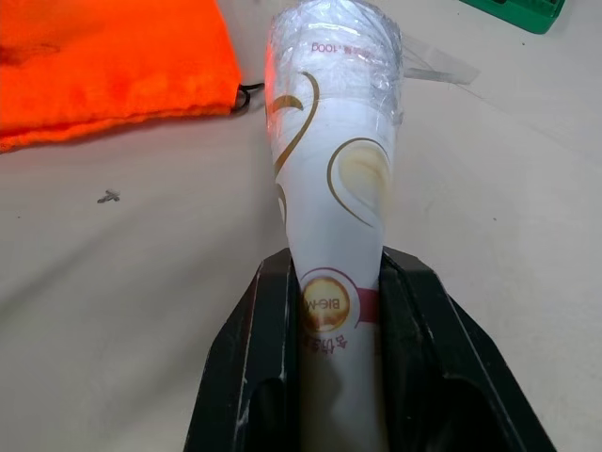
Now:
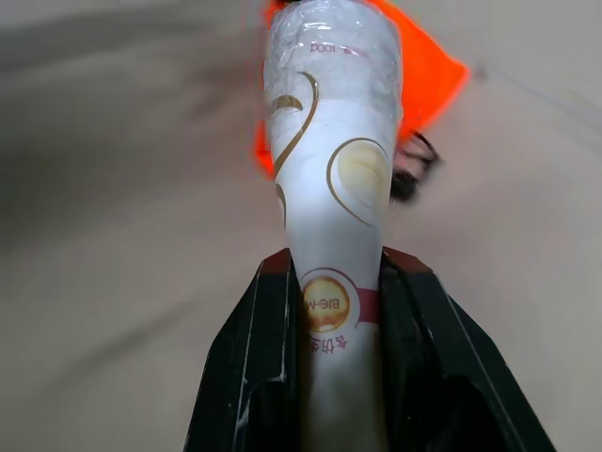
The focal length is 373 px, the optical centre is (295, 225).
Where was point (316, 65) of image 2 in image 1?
moved
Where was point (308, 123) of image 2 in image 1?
moved
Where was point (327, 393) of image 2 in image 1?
moved
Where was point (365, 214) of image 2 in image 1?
moved
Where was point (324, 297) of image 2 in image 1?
moved
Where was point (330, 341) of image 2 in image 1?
moved
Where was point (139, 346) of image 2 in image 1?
out of view
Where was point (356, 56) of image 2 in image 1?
moved
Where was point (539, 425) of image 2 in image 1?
on the gripper
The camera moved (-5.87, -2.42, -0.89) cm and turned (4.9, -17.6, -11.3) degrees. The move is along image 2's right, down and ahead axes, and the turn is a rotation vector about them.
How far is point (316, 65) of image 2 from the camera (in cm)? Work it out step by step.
Match in image 1: it moved, so can't triangulate
Estimated depth ≈ 10.0 cm
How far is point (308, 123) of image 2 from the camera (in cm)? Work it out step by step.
Match in image 1: it moved, so can't triangulate
Estimated depth ≈ 9.2 cm
